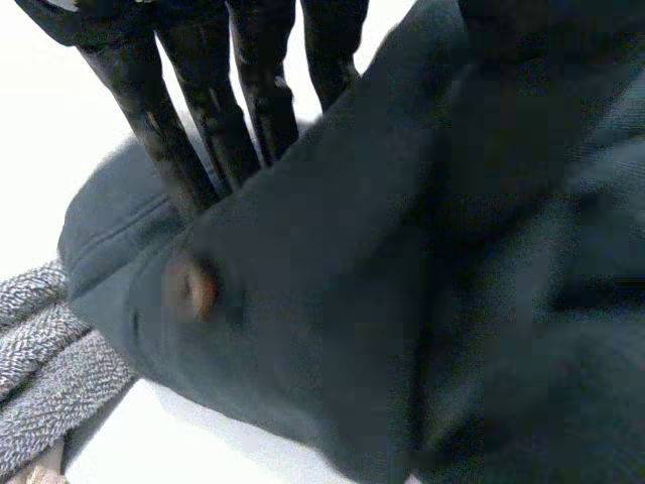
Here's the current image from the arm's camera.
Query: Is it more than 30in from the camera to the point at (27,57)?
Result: Nope.
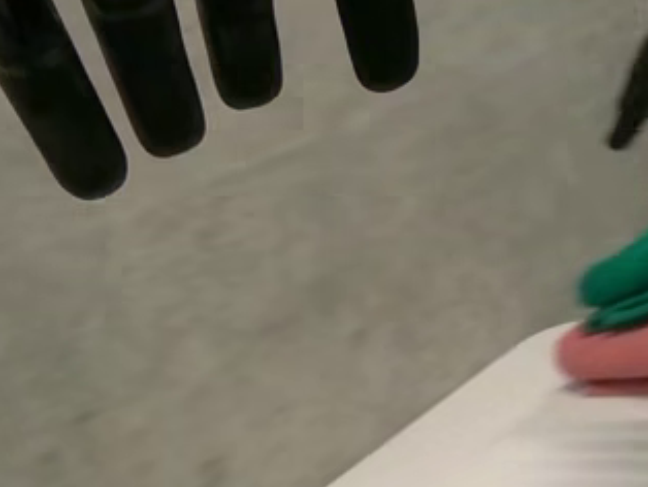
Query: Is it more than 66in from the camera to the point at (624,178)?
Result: Nope.
